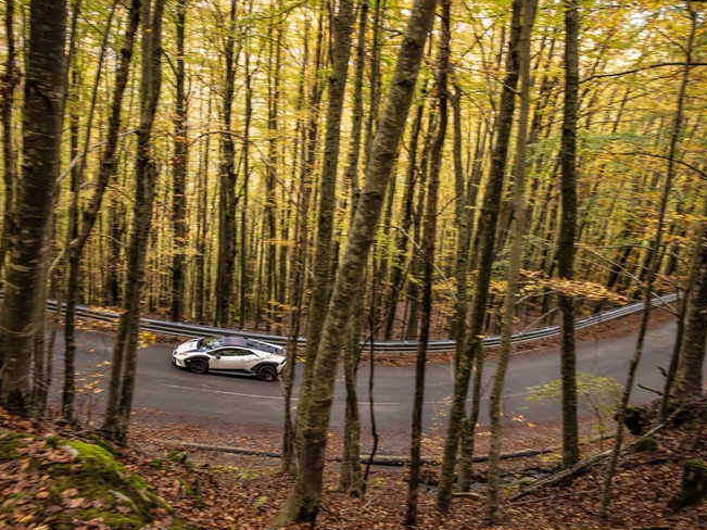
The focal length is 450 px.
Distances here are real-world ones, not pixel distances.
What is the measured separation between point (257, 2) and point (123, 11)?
19.7 feet

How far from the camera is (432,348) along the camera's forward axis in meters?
20.0

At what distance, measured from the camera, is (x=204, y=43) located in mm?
17824

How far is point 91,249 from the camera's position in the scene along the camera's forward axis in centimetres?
2352

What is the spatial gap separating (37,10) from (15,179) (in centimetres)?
907

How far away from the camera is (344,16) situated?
5.96 metres

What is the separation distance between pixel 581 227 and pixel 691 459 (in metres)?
16.7

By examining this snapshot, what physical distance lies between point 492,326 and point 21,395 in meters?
21.2

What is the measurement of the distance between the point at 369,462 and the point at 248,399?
7572mm

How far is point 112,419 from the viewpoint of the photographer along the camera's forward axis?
7526mm

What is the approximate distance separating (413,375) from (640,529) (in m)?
11.4

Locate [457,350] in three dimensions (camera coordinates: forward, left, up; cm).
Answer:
(1011, -232, -190)

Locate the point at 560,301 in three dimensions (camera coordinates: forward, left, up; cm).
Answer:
(941, -426, -75)

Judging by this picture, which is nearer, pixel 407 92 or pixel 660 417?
pixel 407 92

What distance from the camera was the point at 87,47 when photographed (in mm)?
13795

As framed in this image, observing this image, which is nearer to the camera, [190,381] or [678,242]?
[678,242]

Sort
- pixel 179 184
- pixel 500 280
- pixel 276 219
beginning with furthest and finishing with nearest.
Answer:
pixel 276 219 → pixel 179 184 → pixel 500 280

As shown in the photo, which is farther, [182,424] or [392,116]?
[182,424]

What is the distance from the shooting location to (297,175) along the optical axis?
45.6 feet

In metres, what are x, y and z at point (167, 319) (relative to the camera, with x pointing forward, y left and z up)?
(22.50, 9.43, -2.78)

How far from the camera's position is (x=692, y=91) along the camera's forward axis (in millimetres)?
11231

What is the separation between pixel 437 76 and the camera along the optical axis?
812 cm

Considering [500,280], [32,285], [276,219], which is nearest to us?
[32,285]
